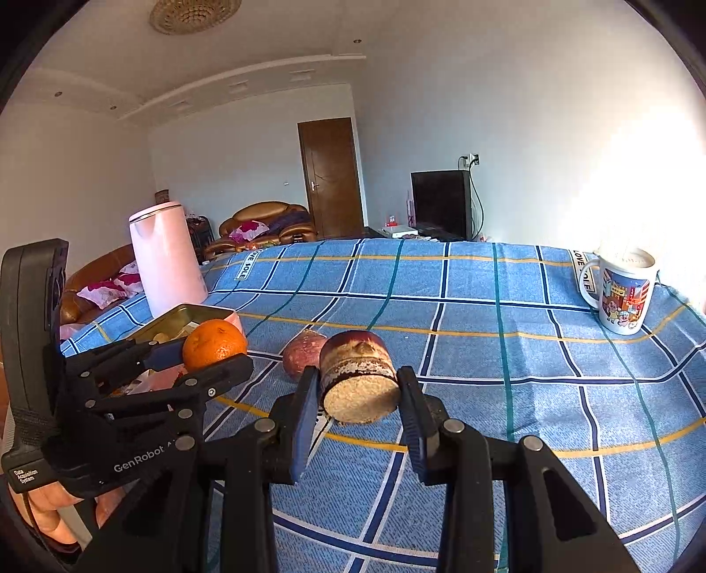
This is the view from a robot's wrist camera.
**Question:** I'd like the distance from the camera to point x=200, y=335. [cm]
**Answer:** 15.2 cm or so.

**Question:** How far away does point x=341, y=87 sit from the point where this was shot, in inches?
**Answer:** That's 134.5 in.

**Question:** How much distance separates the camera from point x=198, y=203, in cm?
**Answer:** Somewhere near 362.8 cm.

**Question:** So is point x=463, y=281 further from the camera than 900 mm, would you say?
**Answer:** no

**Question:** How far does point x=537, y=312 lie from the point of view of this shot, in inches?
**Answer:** Point x=537, y=312 sits about 11.8 in away.

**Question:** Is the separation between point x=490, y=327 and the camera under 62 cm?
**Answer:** yes

